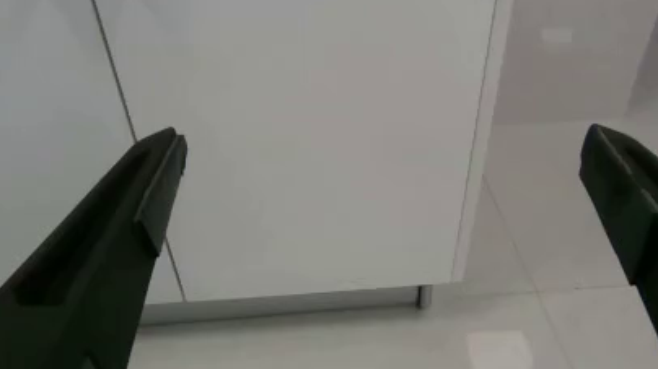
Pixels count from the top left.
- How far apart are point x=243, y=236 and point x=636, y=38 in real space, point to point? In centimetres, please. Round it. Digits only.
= 96
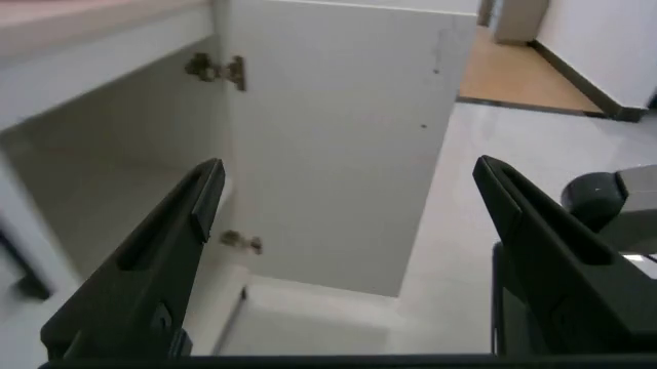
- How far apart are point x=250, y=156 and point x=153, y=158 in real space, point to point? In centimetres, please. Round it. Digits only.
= 20
